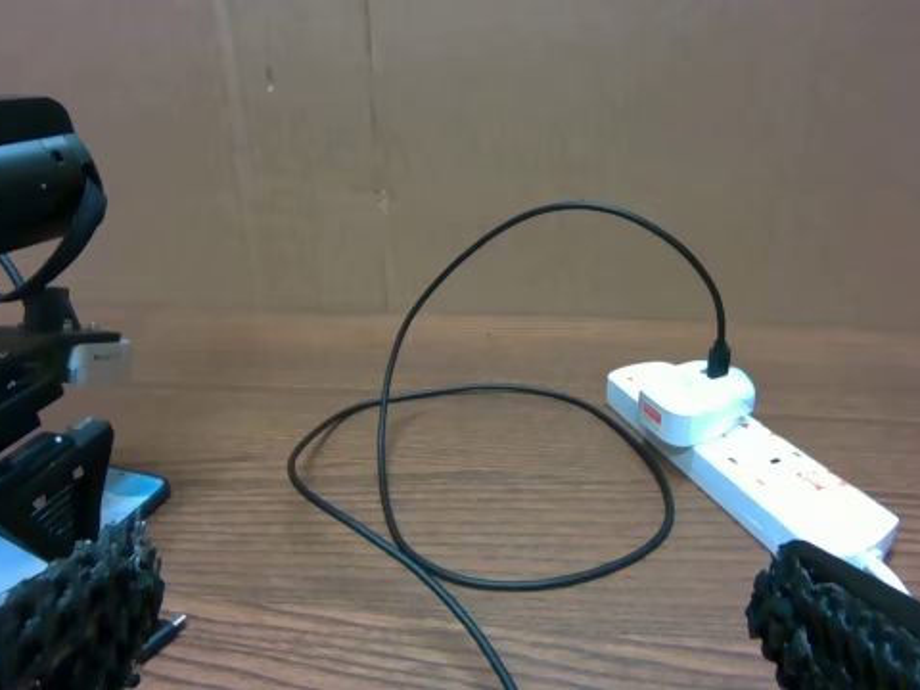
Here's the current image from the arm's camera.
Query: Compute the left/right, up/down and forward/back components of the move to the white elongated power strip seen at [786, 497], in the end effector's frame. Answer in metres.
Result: Right by 0.169 m, then down by 0.143 m, then forward by 0.198 m
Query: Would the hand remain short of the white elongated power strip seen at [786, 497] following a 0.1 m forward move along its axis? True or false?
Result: True
